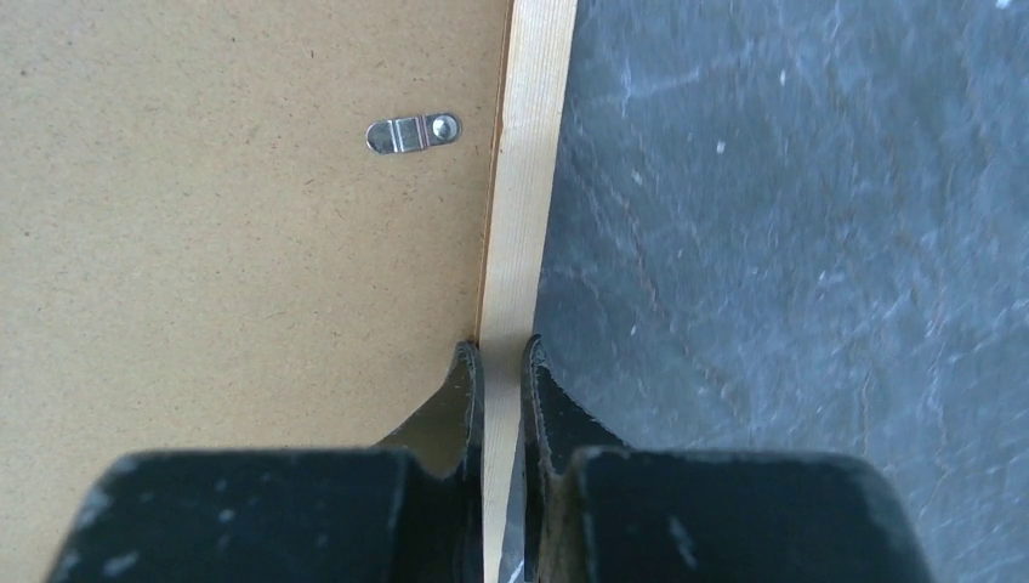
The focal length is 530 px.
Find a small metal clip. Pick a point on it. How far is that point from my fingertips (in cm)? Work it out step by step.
Where the fingertips would meet: pixel (506, 352), depth ≈ 15.0 cm
Small metal clip: pixel (405, 134), depth ≈ 13.3 cm
Forward = object depth - fingertip depth = 13.3 - 15.0 = -1.7 cm
Right of the fingertips ≈ -2.5 cm
Down from the fingertips ≈ -5.7 cm
Straight-line distance = sqrt(forward^2 + right^2 + down^2) = sqrt((-1.7)^2 + (-2.5)^2 + (-5.7)^2) = 6.5 cm
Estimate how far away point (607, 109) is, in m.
0.146
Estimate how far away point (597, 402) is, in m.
0.182
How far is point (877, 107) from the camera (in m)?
0.162
